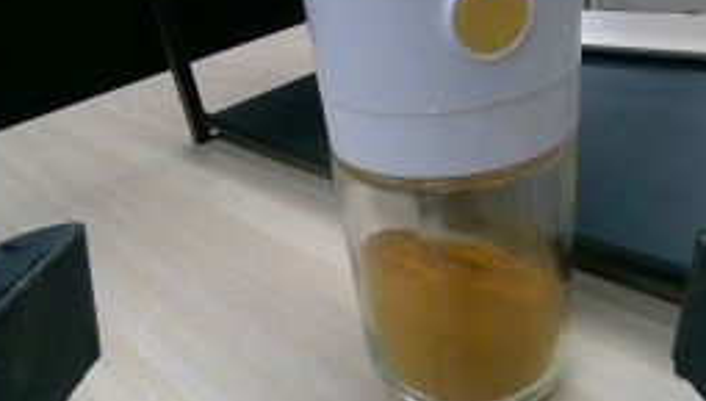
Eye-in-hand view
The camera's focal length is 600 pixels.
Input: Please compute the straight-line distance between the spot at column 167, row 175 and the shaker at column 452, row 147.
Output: 0.258 metres.
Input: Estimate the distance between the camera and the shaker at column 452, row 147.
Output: 0.122 metres.
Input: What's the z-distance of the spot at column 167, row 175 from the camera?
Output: 0.347 metres.
